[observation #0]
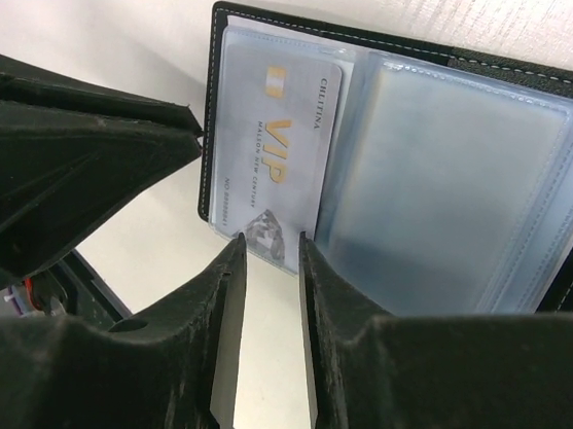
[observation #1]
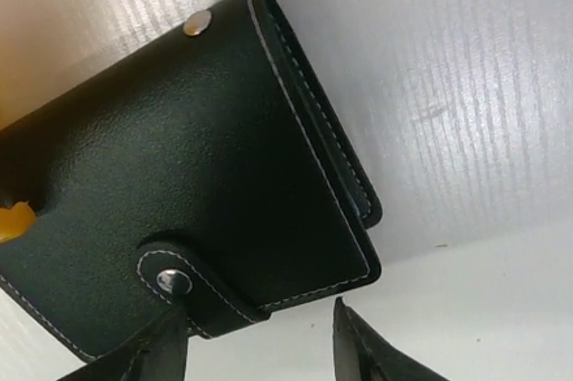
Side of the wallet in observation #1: left.
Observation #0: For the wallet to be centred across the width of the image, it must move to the left.
